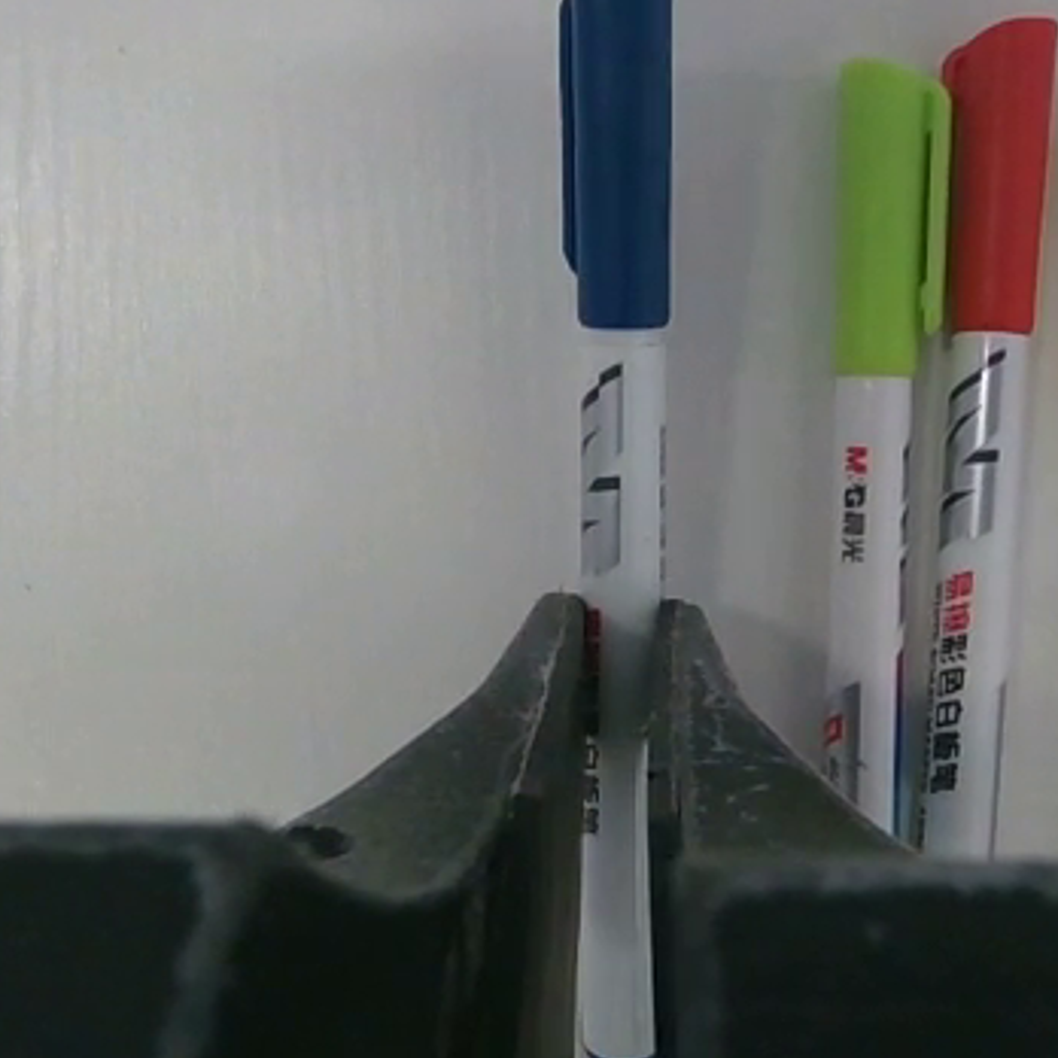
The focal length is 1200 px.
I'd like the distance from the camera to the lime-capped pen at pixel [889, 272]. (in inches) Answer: Approximately 6.1 in.
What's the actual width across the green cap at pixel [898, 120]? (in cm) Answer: Approximately 1.4 cm.
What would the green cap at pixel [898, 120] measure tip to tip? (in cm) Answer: Approximately 4.0 cm.
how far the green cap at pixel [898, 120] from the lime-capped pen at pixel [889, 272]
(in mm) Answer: Approximately 20 mm.
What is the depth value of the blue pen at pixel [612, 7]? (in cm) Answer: Approximately 12.3 cm.
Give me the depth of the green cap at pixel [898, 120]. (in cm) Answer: Approximately 15.4 cm.
